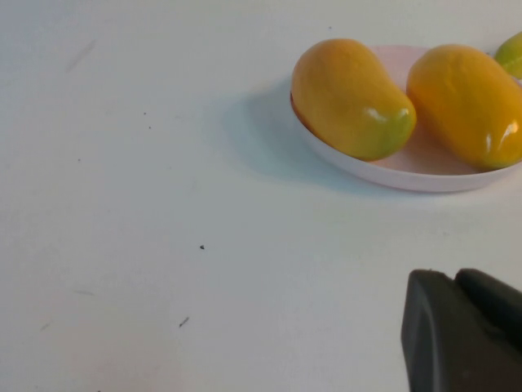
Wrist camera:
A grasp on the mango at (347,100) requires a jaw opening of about 6 cm.
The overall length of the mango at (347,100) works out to 9 cm.
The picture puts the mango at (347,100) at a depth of 30 cm.
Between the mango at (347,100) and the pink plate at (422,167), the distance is 8 cm.
